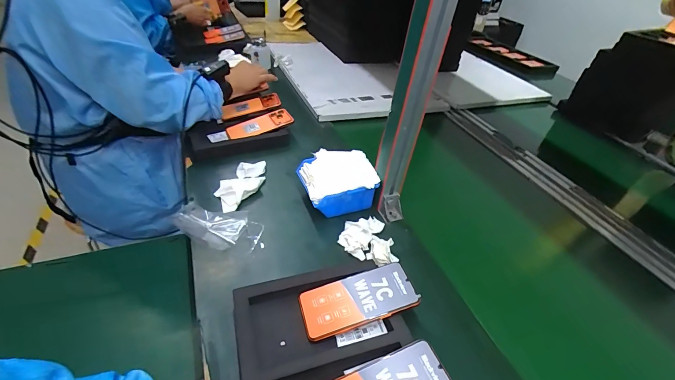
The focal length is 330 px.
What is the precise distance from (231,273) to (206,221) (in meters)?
0.117

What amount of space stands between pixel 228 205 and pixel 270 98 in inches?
14.58

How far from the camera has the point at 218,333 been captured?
0.447 meters

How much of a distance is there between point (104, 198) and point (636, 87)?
1.463 metres

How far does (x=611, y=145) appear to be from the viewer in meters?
1.029

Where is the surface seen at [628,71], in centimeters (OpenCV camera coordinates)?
(84.2, -34.2, 94.7)

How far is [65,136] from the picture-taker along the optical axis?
68.8cm

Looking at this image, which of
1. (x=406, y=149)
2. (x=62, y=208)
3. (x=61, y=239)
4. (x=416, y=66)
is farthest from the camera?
(x=61, y=239)

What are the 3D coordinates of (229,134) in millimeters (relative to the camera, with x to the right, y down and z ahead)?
(-267, -138, 811)

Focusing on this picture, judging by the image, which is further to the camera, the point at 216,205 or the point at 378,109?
the point at 378,109

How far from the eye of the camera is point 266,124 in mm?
804

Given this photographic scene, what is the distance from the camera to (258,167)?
721 millimetres

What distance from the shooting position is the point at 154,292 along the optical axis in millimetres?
698

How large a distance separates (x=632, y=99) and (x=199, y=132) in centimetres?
121.3

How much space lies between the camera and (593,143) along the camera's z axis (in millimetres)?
1069

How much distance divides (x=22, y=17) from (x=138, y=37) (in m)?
0.168

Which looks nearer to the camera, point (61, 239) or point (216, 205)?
point (216, 205)

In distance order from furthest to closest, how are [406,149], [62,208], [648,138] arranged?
[648,138] > [62,208] > [406,149]

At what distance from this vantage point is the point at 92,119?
674 millimetres

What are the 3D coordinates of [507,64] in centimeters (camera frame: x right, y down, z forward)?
(74.1, -54.5, 142.4)

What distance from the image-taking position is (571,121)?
43.84 inches

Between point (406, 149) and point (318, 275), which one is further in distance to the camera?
point (406, 149)

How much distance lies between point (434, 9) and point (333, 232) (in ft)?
1.270
